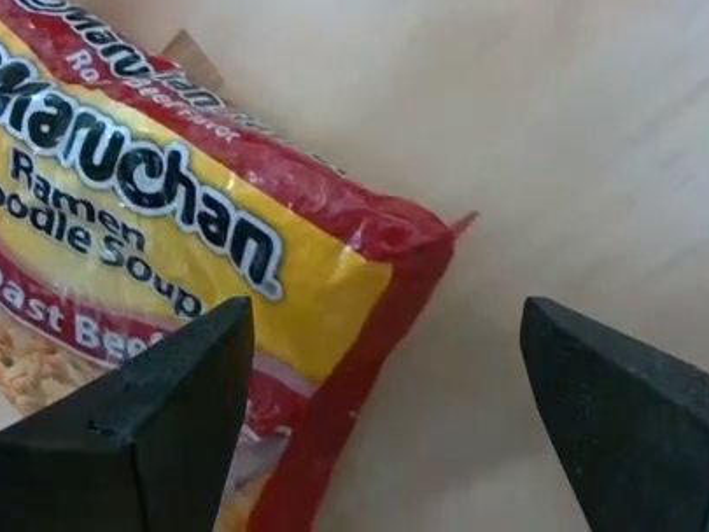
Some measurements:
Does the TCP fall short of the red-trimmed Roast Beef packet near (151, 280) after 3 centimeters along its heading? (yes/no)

No

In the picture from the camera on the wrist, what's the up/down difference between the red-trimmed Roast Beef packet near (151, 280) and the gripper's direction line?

Up by 0.3 centimeters

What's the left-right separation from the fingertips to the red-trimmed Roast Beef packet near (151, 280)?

Left by 5.0 centimeters

